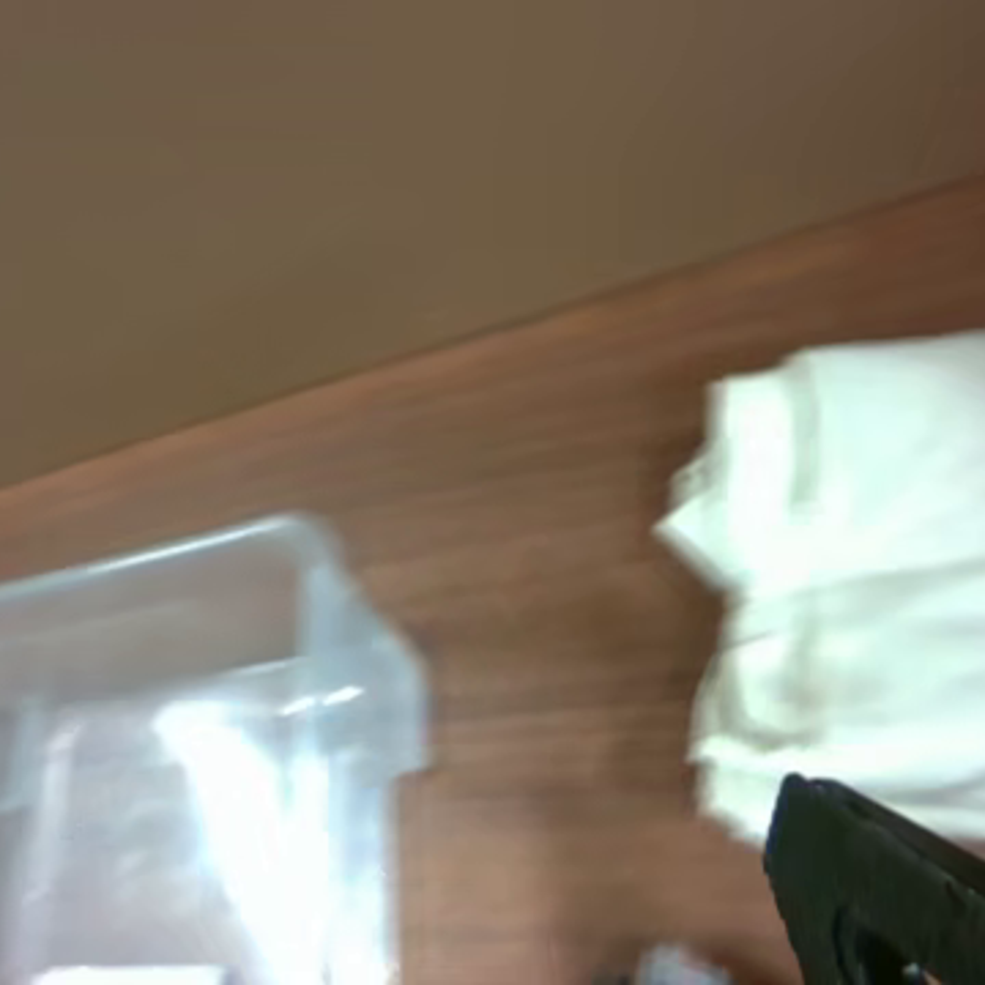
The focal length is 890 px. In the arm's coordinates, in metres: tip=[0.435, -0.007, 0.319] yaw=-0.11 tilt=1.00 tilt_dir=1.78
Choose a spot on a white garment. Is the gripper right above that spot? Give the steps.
White garment: at (959, 671)
Where the gripper would land: (730, 930)
Gap right in the image: about 0.093 m
Gap up in the image: about 0.074 m
Image right, in the arm's axes = (cos(yaw), sin(yaw)) = (cos(-0.11), sin(-0.11)) = (0.994, -0.110)
Image up, in the arm's axes = (-sin(yaw), cos(yaw)) = (0.110, 0.994)
Move = gap right * image right + gap up * image up = 0.093 * (0.994, -0.110) + 0.074 * (0.110, 0.994) = (0.101, 0.063) m
Goal = tip + move = (0.435, -0.007) + (0.101, 0.063) = (0.536, 0.056) m
Distance to move = sqrt(0.101^2 + 0.063^2) = 0.119 m
Lined up (within 0.02 m)? 0.119 >= 0.02, so no
